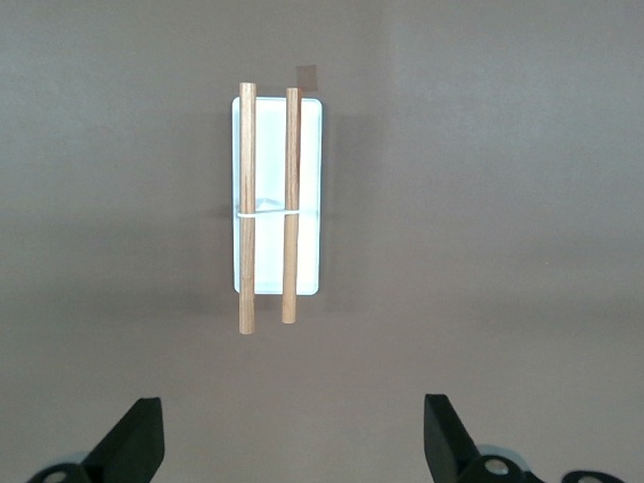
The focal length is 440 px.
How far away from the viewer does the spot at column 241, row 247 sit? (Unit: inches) 16.9 in
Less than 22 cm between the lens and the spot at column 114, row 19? nope
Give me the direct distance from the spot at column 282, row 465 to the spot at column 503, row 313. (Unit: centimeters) 36.8 cm
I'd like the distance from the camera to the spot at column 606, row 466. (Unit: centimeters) 63.3 cm
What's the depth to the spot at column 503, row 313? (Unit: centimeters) 58.3 cm
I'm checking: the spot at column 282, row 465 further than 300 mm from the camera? yep
